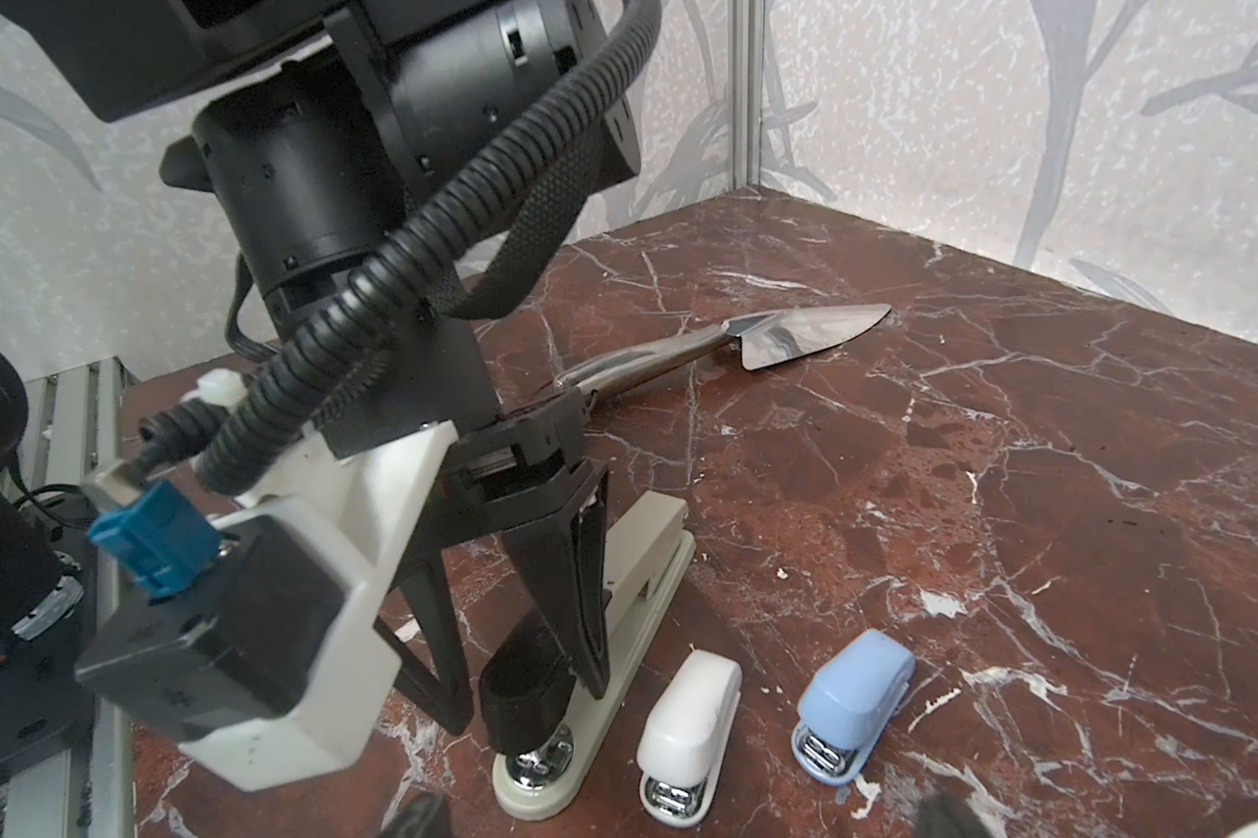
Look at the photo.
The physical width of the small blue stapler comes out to 0.033 m.
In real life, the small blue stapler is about 0.060 m long.
